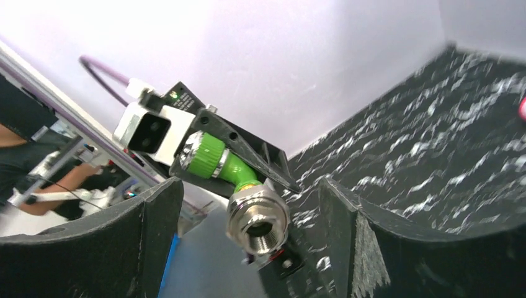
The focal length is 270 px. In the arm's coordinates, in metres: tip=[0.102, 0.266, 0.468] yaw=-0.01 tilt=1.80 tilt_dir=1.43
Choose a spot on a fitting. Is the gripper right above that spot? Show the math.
Fitting: at (258, 211)
Spot straight below the gripper: (269, 208)
Error right in the picture ≈ -0.006 m
Error up in the picture ≈ -0.002 m
Picture right, in the arm's axes = (cos(yaw), sin(yaw)) = (cos(-0.01), sin(-0.01)) = (1.000, -0.010)
Picture up, in the arm's axes = (-sin(yaw), cos(yaw)) = (0.010, 1.000)
Move = error right * picture right + error up * picture up = -0.006 * (1.000, -0.010) + (-0.002) * (0.010, 1.000) = (-0.006, -0.002) m
New position = tip + move = (0.102, 0.266) + (-0.006, -0.002) = (0.096, 0.264) m
Length of the move = sqrt((-0.006)^2 + (-0.002)^2) = 0.006 m
Lined up (within 0.02 m)? 0.006 < 0.02, so yes
